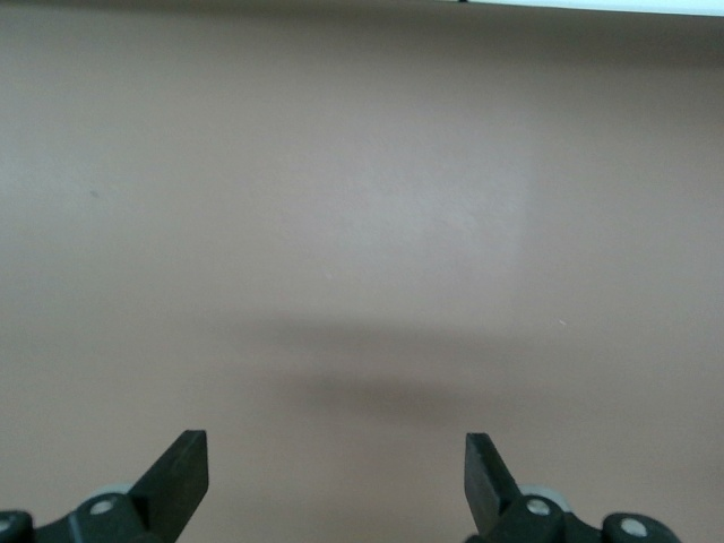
From the viewpoint of this photo, the spot at pixel (x=415, y=293) is 51.2cm away.
Relative to the camera, the spot at pixel (x=463, y=156) sits at a depth of 50.1cm.
The vector from the spot at pixel (x=18, y=388) to the spot at pixel (x=705, y=300) has a length of 83.6cm.
The spot at pixel (x=537, y=302) and the spot at pixel (x=463, y=156) are 18.8cm apart.
